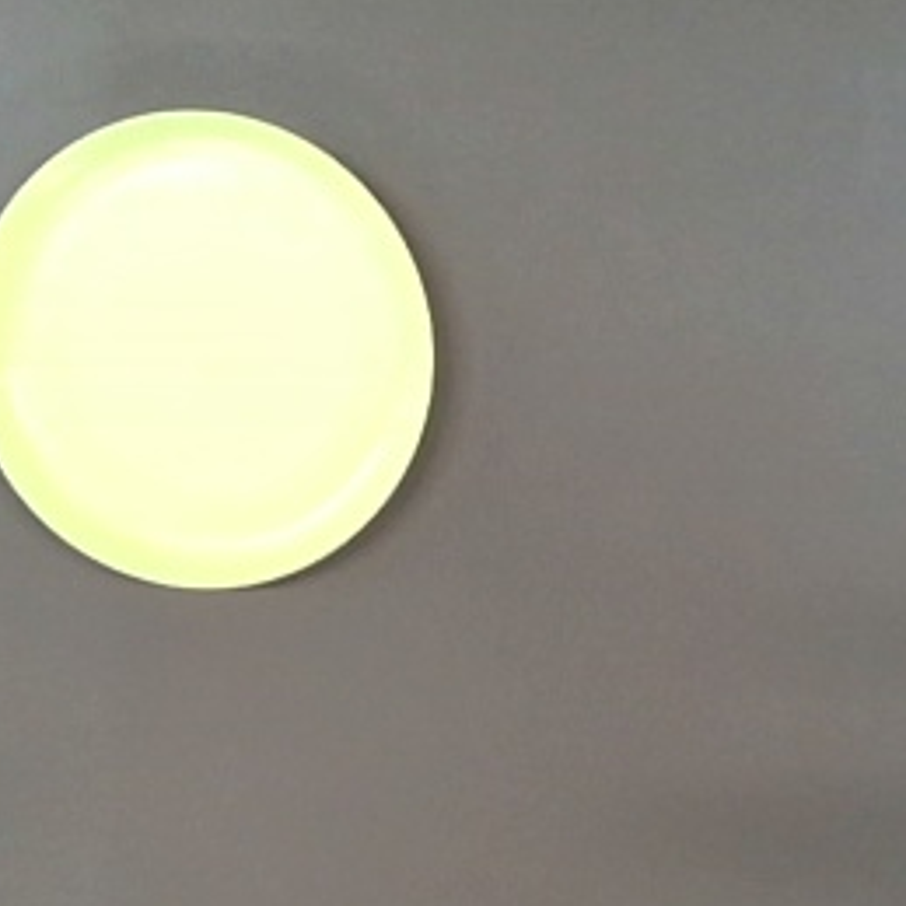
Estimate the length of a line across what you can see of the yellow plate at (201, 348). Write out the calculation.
Real size ~ 18.4 cm
Edges: (199, 113), (199, 585)
Size in the image = 585 - 113 = 472 px
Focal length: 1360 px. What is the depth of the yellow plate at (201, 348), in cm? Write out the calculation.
Depth = focal length * real size / size in the image = 1360 * 18.4 / 472 = 53.0 cm
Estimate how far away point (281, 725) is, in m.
0.585
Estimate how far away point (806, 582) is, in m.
0.561
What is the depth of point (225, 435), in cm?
55.1
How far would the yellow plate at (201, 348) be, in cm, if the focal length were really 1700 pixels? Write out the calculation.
Depth = focal length * real size / size in the image = 1700 * 18.4 / 472 = 66.3 cm
